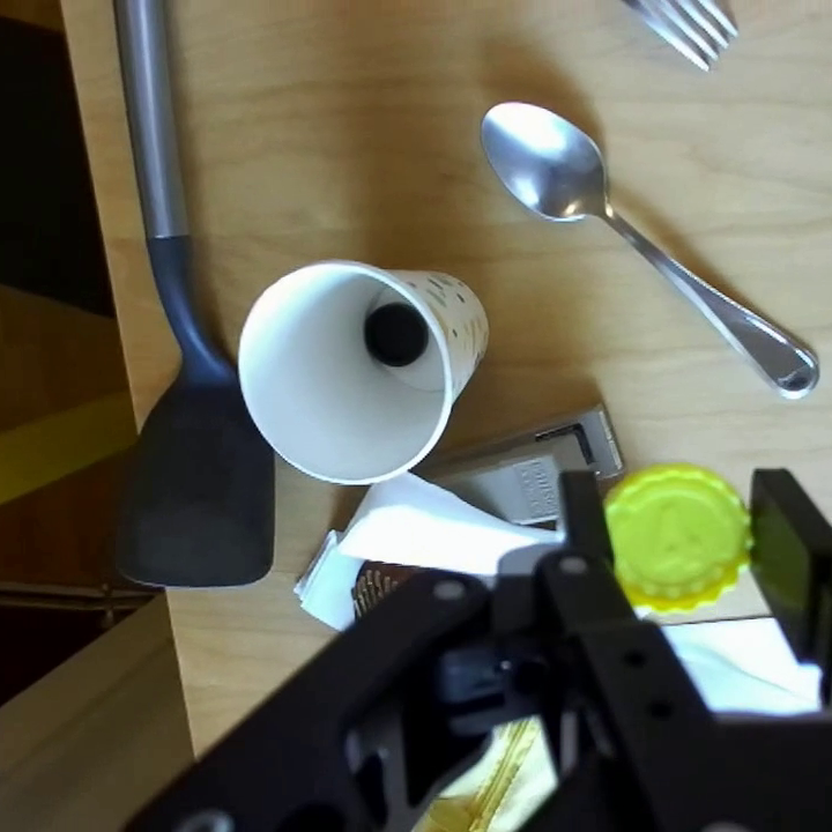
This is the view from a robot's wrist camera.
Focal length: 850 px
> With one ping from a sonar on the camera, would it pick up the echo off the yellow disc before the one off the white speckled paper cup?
yes
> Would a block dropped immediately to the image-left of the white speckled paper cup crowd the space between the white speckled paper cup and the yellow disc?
no
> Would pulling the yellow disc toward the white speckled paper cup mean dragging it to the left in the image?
yes
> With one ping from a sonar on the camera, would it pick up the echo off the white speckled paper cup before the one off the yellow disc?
no
